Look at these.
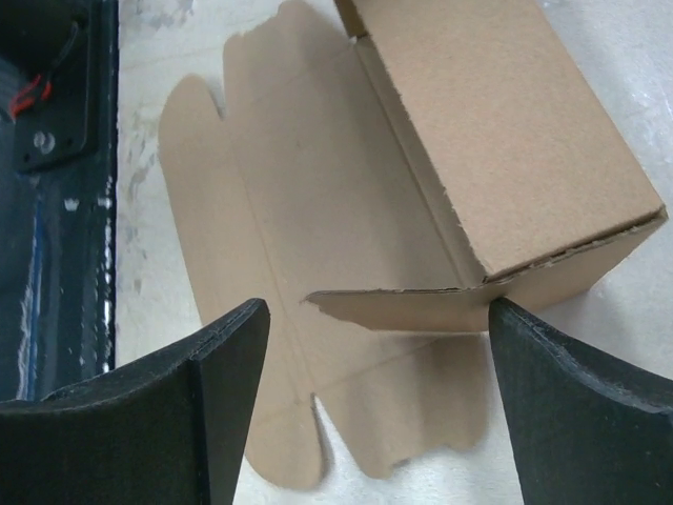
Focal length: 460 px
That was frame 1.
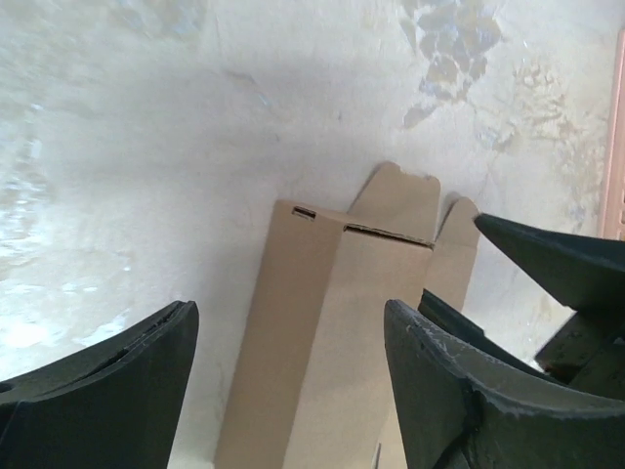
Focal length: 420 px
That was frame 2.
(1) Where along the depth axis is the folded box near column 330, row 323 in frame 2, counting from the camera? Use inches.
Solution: 7.3 inches
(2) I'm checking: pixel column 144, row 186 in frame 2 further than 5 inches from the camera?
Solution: yes
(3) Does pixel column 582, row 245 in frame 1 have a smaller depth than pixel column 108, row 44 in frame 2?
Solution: yes
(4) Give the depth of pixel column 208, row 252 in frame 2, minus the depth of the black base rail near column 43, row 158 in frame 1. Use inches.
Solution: -3.7 inches
